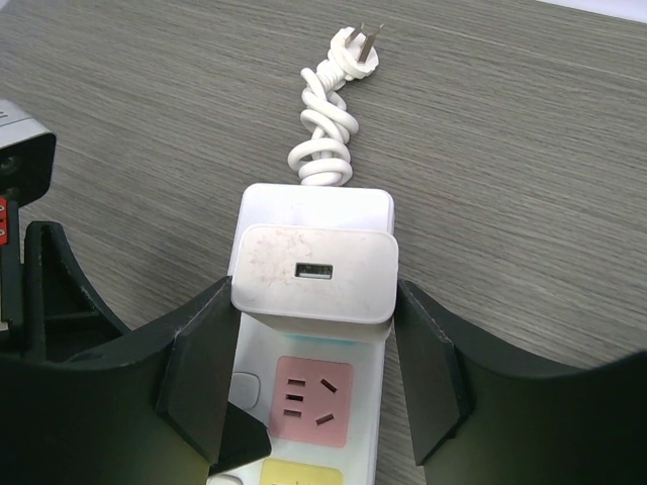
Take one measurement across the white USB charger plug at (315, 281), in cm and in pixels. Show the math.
True span ≈ 5.2 cm
Edge pixels: (234, 275), (395, 287)
Span in pixels = √((395 − 234)² + (287 − 275)²) = 161 px
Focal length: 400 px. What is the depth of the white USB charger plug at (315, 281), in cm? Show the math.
Depth = focal length × true span ÷ span in pixels = 400 × 5.2 ÷ 161 = 12.9 cm
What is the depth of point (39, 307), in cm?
12.2
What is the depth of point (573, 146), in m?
0.219
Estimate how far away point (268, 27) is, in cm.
27.8
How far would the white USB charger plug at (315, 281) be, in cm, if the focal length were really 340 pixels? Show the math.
Depth = focal length × true span ÷ span in pixels = 340 × 5.2 ÷ 161 = 11.0 cm
